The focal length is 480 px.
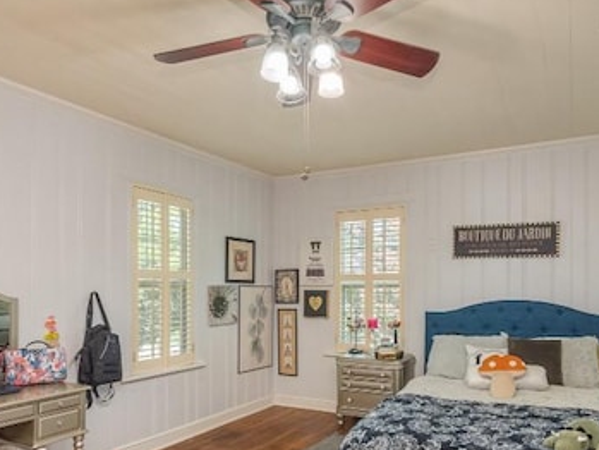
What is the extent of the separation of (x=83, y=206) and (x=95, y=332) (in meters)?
0.95

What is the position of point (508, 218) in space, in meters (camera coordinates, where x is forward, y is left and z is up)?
(4.58, -2.04, 0.04)

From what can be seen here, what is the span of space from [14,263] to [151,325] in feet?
4.12

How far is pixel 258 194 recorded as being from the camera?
18.7 feet

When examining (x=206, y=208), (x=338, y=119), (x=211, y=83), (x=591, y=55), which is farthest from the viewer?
(x=206, y=208)

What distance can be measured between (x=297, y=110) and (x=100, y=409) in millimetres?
2759

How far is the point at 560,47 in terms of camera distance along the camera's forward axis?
107 inches

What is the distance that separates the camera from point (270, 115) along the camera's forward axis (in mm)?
3910

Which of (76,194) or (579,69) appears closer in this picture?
(579,69)

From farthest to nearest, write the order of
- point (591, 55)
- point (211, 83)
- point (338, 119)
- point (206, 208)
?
point (206, 208)
point (338, 119)
point (211, 83)
point (591, 55)

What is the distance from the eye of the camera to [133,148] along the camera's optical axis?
425 centimetres

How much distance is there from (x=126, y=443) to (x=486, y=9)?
3922mm

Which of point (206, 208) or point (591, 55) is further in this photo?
point (206, 208)

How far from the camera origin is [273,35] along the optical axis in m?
2.07

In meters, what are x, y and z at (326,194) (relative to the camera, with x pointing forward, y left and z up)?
(5.64, -0.34, 0.31)

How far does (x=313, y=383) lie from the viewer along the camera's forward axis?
543 centimetres

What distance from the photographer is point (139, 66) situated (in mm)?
3122

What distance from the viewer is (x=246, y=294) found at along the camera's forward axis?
212 inches

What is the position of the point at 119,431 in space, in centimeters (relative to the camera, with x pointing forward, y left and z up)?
(380, 145, -168)

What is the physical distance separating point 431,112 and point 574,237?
185 cm

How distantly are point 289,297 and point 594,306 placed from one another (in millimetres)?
3199

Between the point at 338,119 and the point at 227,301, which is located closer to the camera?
the point at 338,119

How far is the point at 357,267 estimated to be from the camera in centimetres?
532
